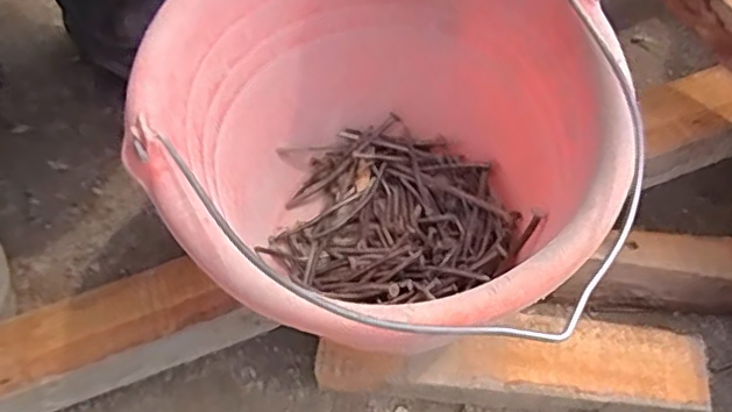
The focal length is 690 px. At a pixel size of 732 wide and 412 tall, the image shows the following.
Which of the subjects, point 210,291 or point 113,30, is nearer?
point 210,291

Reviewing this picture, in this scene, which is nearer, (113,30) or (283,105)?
(283,105)

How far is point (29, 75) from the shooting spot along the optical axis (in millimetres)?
643

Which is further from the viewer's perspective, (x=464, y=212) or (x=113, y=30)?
(x=113, y=30)

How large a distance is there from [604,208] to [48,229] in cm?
44.8

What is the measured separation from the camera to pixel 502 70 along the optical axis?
1.298 ft

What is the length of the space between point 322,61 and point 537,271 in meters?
0.24

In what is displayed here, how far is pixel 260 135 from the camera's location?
43.7cm

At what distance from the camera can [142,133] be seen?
29.1cm

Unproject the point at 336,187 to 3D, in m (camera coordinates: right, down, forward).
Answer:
(-0.019, -0.011, 0.470)

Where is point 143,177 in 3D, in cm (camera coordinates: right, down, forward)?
(-9.3, -1.1, 29.4)

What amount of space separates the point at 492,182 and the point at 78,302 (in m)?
0.28

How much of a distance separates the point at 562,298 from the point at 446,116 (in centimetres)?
16.6

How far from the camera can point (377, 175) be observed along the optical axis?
0.46 meters

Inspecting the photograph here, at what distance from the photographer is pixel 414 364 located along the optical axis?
44.2 cm

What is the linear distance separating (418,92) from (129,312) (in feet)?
0.77

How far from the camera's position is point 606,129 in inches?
11.47

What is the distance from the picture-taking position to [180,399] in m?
0.47

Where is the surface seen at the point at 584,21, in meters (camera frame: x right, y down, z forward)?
(0.099, -0.083, 0.314)

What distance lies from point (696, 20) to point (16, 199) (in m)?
0.52

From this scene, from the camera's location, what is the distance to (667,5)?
1.495 feet
